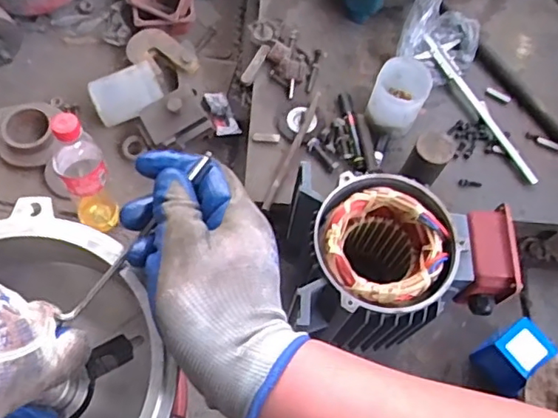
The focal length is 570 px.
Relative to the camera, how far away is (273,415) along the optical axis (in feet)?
0.968

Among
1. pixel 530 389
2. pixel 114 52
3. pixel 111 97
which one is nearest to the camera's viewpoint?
pixel 530 389

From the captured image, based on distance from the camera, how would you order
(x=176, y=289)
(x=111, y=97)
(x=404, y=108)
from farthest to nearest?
(x=111, y=97), (x=404, y=108), (x=176, y=289)

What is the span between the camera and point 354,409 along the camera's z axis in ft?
0.923

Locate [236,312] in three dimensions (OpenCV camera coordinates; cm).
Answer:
(-2.3, 5.6, 30.6)

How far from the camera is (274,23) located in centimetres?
93.0

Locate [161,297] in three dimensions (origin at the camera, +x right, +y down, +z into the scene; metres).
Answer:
(-0.064, 0.049, 0.309)

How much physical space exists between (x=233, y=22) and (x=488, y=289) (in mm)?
685

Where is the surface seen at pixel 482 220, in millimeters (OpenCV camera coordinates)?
(236, 13, 658)

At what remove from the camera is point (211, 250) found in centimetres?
31.4

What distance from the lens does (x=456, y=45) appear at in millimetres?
918

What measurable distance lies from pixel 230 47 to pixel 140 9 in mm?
167

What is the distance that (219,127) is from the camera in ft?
3.062

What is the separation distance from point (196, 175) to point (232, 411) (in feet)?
0.484

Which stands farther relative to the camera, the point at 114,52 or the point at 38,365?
the point at 114,52

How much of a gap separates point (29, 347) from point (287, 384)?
0.474 ft

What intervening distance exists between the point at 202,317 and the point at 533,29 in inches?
35.49

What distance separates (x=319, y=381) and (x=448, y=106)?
0.693 meters

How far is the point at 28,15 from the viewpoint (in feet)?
3.167

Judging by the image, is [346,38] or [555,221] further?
[346,38]

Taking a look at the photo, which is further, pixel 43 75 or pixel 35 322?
pixel 43 75

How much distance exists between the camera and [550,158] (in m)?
0.861

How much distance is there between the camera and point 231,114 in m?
0.954
